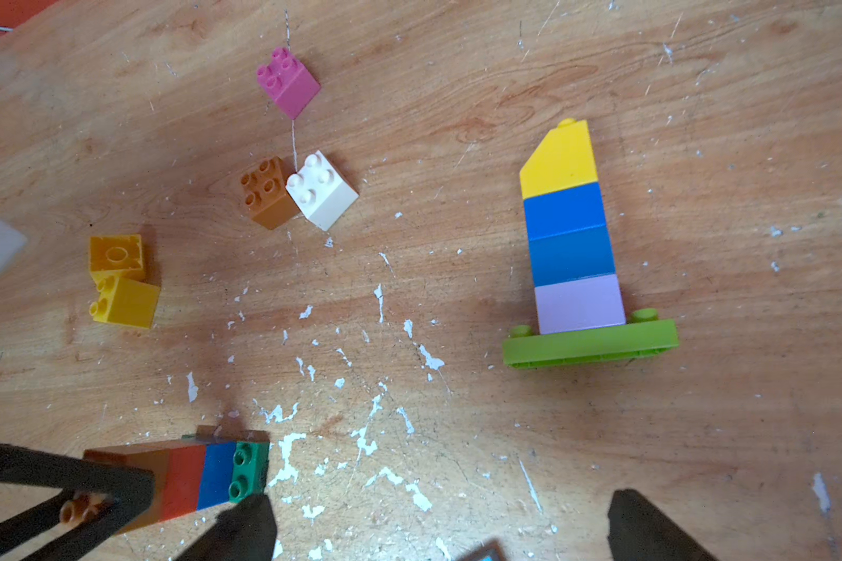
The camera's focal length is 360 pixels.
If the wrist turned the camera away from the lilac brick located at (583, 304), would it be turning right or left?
left
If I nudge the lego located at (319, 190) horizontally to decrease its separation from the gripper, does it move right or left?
right
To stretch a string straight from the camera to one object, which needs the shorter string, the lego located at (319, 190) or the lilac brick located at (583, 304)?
the lilac brick
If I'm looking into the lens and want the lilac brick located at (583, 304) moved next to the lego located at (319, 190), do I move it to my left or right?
right
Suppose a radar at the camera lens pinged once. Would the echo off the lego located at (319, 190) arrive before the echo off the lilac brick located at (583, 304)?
no
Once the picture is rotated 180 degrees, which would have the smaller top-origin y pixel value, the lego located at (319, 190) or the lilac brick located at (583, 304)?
the lilac brick
